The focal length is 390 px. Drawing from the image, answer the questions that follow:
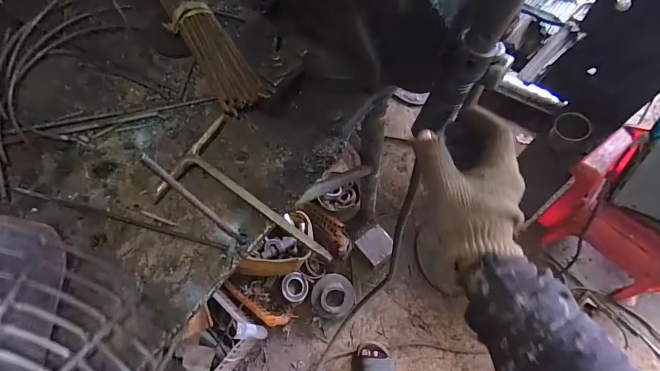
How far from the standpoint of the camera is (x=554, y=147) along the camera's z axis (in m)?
1.116

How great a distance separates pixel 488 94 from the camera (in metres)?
1.659

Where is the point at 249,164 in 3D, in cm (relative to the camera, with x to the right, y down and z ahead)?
(-9.9, -2.6, 47.4)

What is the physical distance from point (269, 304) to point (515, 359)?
38.61 inches

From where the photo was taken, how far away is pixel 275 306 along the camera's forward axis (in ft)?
3.937

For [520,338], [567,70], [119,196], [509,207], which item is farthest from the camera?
[567,70]

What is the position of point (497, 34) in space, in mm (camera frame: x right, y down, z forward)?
(134, -121, 310)

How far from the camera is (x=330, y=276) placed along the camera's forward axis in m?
1.222

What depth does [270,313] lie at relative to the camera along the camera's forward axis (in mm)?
1168

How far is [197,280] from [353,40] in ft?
0.994

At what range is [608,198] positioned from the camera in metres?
1.068

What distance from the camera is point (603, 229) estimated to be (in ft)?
3.604

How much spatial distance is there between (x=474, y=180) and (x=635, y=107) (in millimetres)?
996

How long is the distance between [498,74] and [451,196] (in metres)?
0.129

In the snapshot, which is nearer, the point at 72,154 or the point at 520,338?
the point at 520,338

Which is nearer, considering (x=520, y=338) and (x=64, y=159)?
(x=520, y=338)

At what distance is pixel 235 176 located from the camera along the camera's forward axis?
1.530ft

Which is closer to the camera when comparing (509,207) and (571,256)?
(509,207)

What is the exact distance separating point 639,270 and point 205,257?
4.022ft

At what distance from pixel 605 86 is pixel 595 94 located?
0.113 ft

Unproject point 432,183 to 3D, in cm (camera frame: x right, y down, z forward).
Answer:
(9.0, -0.2, 33.8)

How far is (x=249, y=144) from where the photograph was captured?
19.02 inches

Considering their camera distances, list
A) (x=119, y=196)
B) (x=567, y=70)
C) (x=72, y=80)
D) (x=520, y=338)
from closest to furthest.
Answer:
1. (x=520, y=338)
2. (x=119, y=196)
3. (x=72, y=80)
4. (x=567, y=70)
